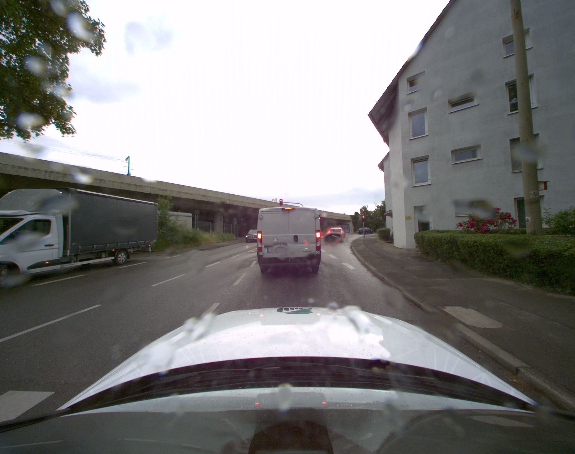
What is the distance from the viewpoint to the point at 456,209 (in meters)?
11.2

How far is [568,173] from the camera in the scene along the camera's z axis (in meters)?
8.88

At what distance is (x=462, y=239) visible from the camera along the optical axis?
21.4 feet

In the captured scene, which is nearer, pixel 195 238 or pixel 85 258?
pixel 85 258

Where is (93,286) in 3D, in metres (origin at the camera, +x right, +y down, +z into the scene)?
(-5.61, 1.70, 6.08)

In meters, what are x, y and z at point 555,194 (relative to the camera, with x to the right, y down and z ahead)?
(11.10, -1.31, 9.04)

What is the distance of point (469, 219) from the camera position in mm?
7664

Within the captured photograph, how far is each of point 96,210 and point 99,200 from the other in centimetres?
49

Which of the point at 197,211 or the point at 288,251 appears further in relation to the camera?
the point at 197,211

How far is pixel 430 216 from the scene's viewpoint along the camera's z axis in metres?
11.8

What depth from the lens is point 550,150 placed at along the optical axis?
30.1 ft

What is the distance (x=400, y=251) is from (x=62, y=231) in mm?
14685

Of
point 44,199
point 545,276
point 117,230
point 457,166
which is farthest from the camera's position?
point 457,166

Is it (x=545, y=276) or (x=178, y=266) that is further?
(x=178, y=266)

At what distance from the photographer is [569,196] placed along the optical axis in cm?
883

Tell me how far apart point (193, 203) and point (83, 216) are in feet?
85.2

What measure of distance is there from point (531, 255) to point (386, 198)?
23.1 meters

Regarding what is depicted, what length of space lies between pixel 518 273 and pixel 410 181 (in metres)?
8.21

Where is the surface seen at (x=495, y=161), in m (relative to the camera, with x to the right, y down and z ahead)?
(9.68, -3.00, 10.20)

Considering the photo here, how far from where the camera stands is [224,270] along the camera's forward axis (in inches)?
321

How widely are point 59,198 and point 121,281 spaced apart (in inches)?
162

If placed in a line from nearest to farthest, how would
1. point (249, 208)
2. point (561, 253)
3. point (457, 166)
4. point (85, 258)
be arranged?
1. point (561, 253)
2. point (85, 258)
3. point (457, 166)
4. point (249, 208)

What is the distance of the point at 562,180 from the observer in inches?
352
